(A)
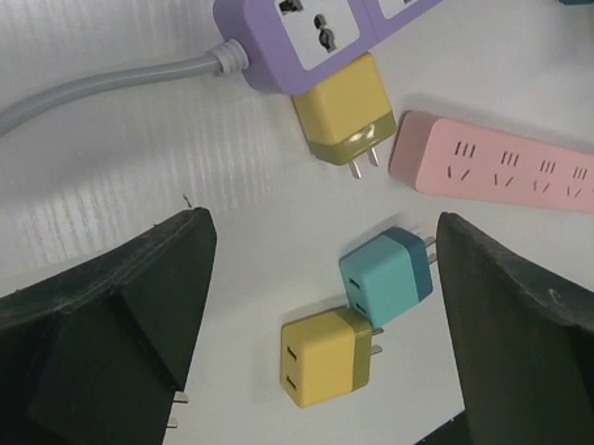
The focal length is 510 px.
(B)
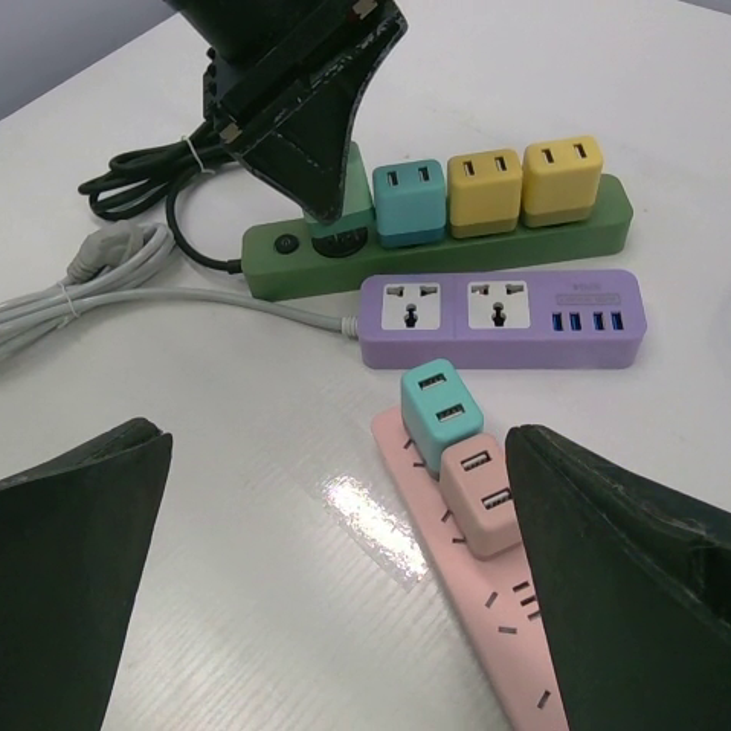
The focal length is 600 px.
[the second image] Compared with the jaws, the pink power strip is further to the right in the image.
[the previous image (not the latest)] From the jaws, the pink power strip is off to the right as seen in the photo.
